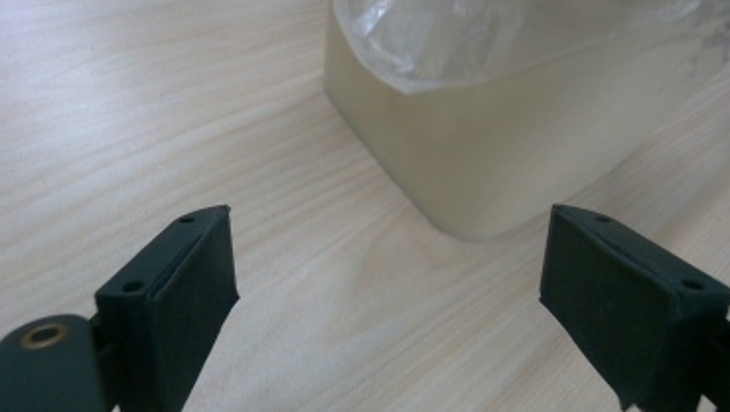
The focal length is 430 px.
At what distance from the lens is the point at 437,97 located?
162mm

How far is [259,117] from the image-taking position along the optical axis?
22.6 centimetres

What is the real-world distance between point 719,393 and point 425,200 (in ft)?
0.465

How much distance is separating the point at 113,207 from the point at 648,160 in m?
0.295

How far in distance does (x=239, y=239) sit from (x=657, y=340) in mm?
152

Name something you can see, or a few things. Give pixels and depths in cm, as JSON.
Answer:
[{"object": "bin", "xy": [500, 152], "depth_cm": 15.7}]

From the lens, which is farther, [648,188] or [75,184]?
[648,188]

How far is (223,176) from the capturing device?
199mm

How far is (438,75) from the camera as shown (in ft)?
0.437

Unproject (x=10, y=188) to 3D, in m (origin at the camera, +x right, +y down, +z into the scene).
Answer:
(-0.149, -0.007, 0.176)

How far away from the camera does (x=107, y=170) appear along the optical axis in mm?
190

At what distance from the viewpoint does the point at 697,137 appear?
11.36 inches

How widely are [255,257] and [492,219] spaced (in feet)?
0.340

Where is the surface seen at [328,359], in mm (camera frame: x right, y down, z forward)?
(-14, 57, 160)

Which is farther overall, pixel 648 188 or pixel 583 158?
pixel 648 188

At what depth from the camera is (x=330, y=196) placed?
20.4 centimetres

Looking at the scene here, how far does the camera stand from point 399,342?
16.9 cm

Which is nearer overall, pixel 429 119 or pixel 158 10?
pixel 429 119
